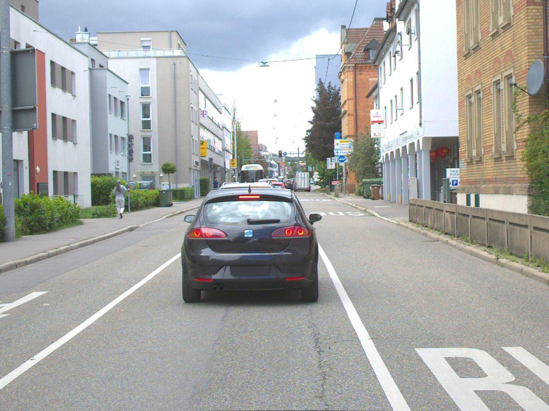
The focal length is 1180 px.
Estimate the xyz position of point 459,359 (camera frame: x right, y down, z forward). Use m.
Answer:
(1.61, 1.34, 10.26)

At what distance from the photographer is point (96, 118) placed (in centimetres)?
7271

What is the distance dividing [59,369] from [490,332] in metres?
4.51

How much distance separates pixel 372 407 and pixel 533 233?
497 inches

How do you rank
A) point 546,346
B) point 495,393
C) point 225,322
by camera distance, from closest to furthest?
point 495,393, point 546,346, point 225,322

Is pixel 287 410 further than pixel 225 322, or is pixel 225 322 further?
pixel 225 322

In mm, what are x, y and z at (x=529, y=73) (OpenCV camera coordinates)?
(6280, -3240, 28853)

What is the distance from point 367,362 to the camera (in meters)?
10.2

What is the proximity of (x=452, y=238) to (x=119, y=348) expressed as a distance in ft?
60.0

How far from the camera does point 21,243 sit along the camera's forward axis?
94.8 feet

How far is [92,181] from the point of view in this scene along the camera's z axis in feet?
232

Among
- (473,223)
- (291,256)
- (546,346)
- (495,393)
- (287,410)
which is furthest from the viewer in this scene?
(473,223)

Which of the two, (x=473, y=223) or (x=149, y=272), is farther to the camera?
(x=473, y=223)

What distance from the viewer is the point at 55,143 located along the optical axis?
60.2 meters

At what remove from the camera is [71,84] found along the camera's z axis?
6483cm

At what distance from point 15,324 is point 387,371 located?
5466 mm

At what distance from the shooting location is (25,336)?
12431mm

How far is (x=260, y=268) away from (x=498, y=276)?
5995 millimetres

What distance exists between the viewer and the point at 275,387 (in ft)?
29.0

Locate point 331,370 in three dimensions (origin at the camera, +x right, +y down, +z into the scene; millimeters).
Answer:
(470, 1363, 9754)

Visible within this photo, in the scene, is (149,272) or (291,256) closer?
(291,256)

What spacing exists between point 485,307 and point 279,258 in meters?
2.62

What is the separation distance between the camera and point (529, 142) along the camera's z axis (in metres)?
28.9
